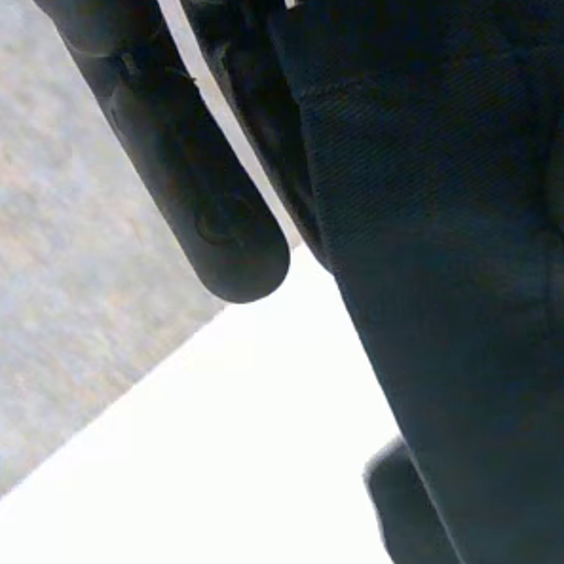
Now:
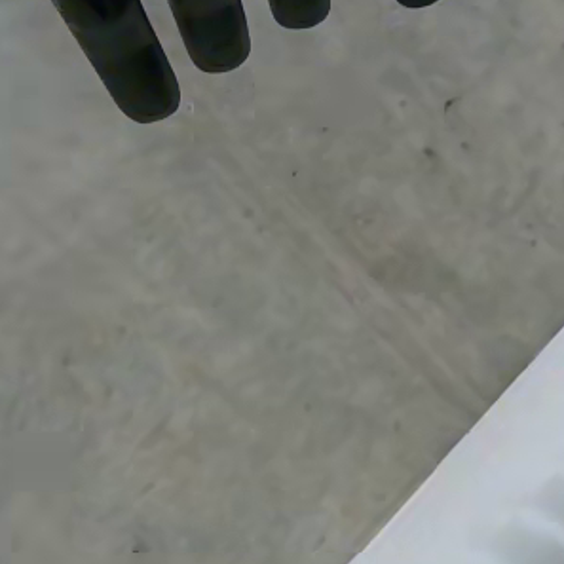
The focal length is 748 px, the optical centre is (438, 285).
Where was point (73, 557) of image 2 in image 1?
[115, 208]
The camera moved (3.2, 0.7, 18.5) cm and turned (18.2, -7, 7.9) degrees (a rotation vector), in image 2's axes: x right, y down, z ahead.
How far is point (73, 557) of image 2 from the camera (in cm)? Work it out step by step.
Match in image 1: (115, 208)
Lens distortion: small
Without the rotation = (115, 208) rotated by (-18.2, 7, -7.9) degrees = (221, 485)
Shift in x = 221 - 73 = 148 px
Pixels from centre = 221 - 438 = -217 px
Depth = (focal length * move right - pixels from centre * move ahead) / shift = (748 * 3.2 - (-217) * 18.5) / 148 = (2393.6 - (-4014.5)) / 148 = 6408.1 / 148 = 43.3 cm
